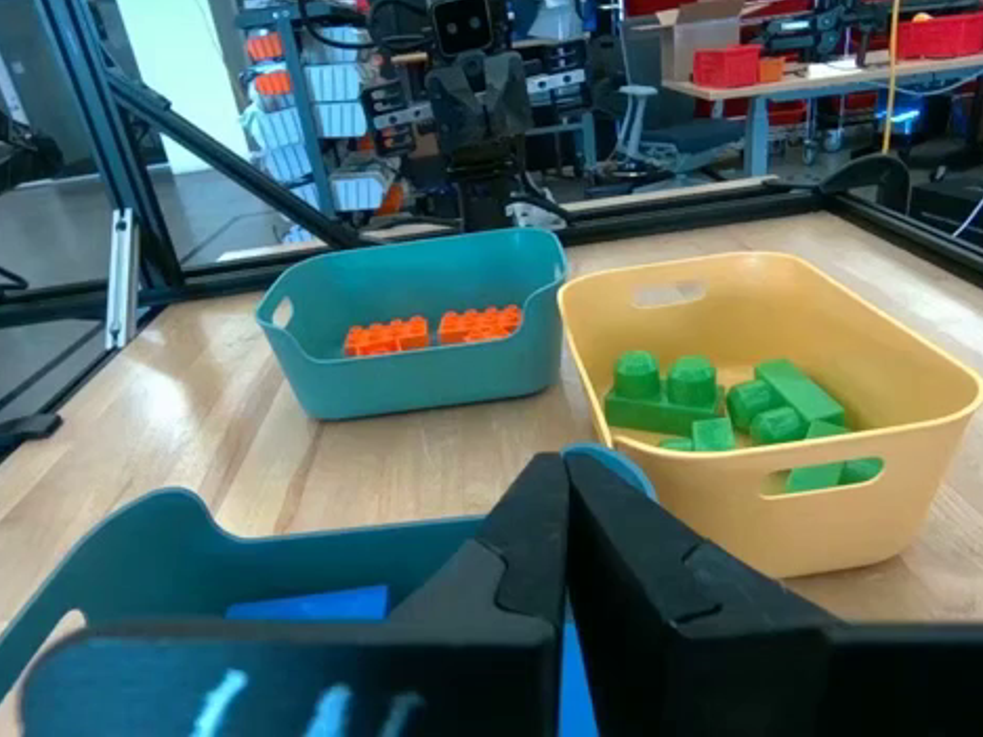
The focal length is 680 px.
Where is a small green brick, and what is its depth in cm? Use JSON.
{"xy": [778, 425], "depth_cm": 33.2}
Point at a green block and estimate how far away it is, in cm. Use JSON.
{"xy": [778, 372], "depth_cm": 36.1}
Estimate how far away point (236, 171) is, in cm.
67.0
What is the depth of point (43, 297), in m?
0.751
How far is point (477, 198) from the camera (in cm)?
69.7
